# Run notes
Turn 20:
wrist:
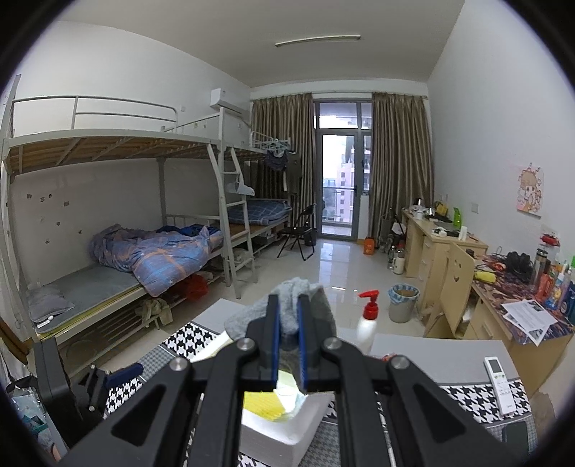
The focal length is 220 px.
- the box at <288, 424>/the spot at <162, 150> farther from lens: spot at <162, 150>
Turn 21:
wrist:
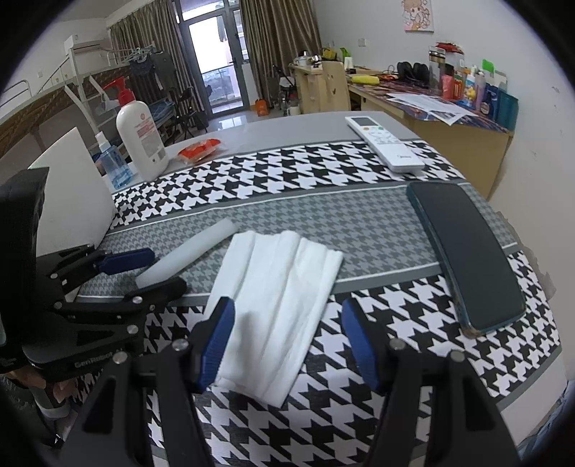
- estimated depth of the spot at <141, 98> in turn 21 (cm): 253
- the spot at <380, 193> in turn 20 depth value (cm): 338
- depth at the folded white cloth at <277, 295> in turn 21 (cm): 14
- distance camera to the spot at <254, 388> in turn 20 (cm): 6
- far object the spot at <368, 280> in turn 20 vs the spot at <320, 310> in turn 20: spot at <368, 280> in turn 20
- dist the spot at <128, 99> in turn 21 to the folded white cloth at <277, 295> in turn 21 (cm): 37
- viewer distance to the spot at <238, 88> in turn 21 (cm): 299
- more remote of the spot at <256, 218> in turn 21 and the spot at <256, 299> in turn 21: spot at <256, 218> in turn 21
